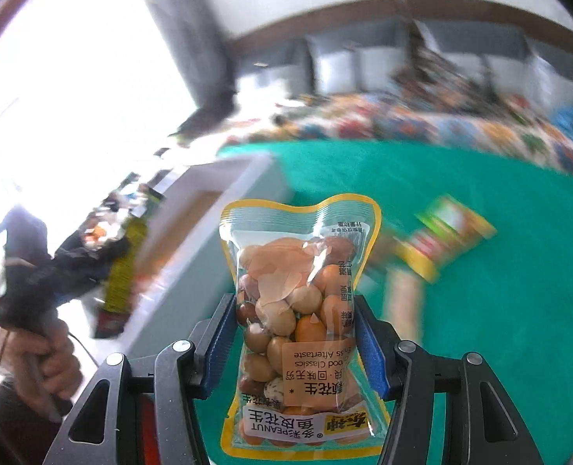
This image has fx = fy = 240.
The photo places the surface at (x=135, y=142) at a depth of 1435 millimeters.
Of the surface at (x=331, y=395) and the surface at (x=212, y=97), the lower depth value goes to the surface at (x=331, y=395).
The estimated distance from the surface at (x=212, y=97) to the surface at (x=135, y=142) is 693 millimeters.
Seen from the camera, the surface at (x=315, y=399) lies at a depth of 86 millimeters.
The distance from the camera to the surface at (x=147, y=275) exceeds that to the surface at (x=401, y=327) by 238 millimeters.
